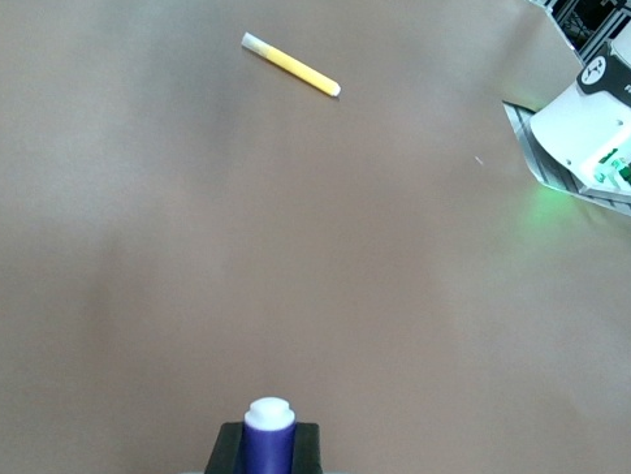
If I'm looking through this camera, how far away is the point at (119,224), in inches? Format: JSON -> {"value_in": 13.1}
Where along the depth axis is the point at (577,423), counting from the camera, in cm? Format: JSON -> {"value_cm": 38.5}
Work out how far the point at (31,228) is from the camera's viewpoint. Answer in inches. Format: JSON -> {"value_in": 12.0}
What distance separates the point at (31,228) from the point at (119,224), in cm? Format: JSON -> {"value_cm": 5.2}
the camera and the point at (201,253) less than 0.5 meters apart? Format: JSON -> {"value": true}
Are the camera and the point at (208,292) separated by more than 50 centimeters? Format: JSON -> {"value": false}
